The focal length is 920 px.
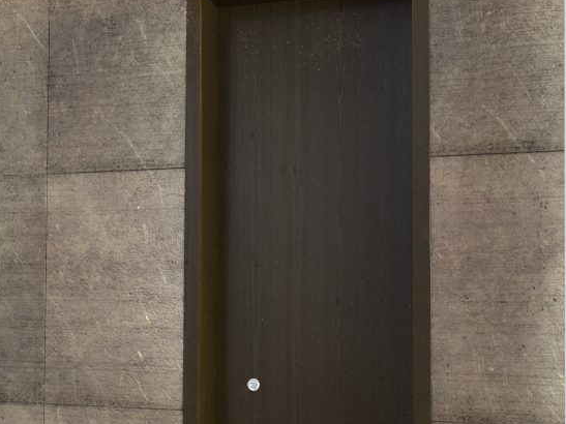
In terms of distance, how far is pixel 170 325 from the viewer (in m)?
3.76

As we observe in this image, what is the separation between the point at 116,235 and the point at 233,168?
0.59 metres

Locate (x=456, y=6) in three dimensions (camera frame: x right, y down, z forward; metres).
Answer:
(0.65, -0.78, 3.62)

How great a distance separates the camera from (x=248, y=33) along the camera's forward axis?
13.3 feet

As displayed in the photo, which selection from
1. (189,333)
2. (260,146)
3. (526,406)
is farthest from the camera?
(260,146)

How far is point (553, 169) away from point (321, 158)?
3.08 feet

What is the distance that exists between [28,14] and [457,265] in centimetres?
216

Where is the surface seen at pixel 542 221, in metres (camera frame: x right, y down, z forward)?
(0.94, 0.04, 3.47)

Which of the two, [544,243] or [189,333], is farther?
[189,333]

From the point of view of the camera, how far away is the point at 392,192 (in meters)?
3.84

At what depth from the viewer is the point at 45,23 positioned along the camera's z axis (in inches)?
159

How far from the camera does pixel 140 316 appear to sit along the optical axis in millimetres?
3795

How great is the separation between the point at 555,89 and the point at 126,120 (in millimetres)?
1703

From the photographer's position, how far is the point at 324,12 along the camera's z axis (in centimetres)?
399

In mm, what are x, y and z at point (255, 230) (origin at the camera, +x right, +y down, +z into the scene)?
(-121, 79, 3962)

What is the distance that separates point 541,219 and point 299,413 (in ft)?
4.09

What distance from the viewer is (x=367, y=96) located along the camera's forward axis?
391 cm

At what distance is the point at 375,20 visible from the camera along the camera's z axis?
393cm

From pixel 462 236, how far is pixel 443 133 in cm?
40

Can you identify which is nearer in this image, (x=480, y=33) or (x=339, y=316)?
(x=480, y=33)

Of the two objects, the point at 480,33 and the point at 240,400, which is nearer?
the point at 480,33

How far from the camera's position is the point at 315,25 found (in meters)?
3.99

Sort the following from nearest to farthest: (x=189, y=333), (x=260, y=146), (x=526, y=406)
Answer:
(x=526, y=406)
(x=189, y=333)
(x=260, y=146)
